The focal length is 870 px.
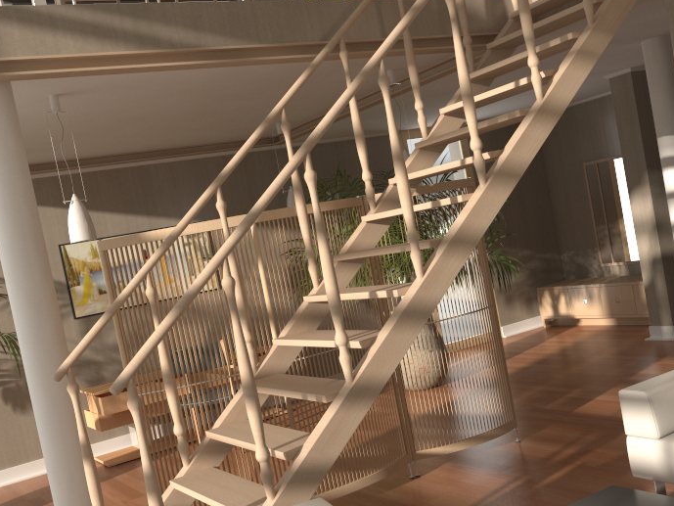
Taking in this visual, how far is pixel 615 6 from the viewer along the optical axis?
4.25 m

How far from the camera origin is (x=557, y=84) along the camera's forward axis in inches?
158

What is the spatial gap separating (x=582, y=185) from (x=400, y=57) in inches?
186

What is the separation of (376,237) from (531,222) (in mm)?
5677

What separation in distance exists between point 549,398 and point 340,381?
3027mm

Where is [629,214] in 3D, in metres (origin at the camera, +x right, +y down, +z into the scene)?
(3.10, -0.41, 9.06)

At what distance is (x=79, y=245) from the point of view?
24.3 ft

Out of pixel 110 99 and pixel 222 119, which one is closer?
pixel 110 99

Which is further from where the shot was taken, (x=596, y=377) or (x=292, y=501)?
(x=596, y=377)

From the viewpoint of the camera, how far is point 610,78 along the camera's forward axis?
766 centimetres

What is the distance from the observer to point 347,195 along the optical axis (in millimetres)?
7534

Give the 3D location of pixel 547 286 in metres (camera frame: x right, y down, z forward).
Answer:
(2.36, 0.37, 9.62)

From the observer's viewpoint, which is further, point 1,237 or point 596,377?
point 596,377

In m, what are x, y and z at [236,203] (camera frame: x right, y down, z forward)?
(-0.93, -0.46, 8.12)

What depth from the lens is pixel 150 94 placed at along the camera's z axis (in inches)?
206

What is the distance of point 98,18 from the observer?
13.4ft

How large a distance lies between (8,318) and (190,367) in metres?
1.68

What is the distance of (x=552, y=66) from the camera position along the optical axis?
21.3ft

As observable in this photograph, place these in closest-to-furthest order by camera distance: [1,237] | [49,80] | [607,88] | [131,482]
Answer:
[1,237]
[49,80]
[131,482]
[607,88]

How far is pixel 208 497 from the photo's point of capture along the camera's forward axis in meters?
3.52

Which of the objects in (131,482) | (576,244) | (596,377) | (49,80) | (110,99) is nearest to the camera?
(49,80)

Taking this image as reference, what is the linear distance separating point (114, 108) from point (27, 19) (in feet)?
5.04

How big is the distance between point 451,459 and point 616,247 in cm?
492
